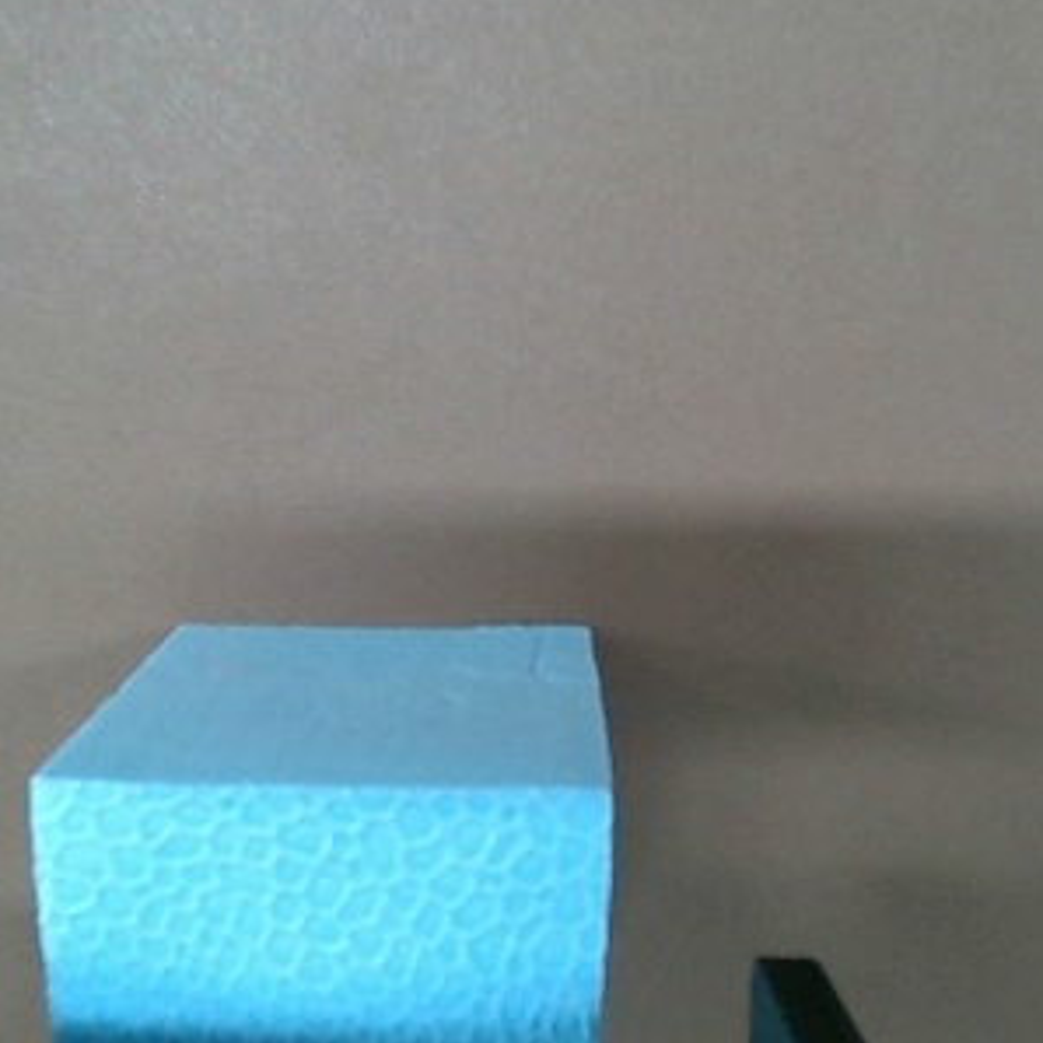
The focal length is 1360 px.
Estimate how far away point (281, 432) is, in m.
0.191
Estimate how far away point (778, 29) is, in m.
0.180
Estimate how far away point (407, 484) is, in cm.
19.1
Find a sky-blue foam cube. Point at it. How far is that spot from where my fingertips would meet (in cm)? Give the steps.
Where the fingertips would meet: pixel (364, 985), depth ≈ 16.4 cm
Sky-blue foam cube: pixel (323, 1034), depth ≈ 13.6 cm
Forward = object depth − fingertip depth = 13.6 − 16.4 = -2.8 cm
Right of the fingertips ≈ -0.2 cm
Down from the fingertips ≈ -0.5 cm
Total distance = √(forward² + right² + down²) = √((-2.8)² + (-0.2)² + (-0.5)²) = 2.9 cm
